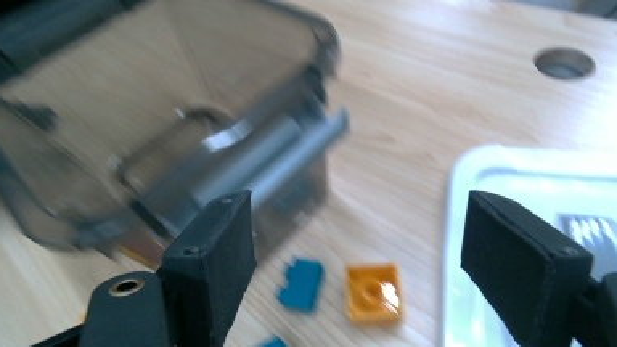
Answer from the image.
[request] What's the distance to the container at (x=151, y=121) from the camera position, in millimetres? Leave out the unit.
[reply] 356
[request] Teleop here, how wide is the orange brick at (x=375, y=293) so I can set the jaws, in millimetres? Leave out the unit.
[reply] 33
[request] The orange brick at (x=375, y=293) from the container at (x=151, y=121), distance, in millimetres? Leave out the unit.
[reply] 288
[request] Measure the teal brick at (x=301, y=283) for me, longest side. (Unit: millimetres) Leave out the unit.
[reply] 32
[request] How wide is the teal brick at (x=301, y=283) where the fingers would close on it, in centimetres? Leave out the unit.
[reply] 2.3
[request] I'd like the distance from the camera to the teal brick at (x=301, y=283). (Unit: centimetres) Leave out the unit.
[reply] 22.1
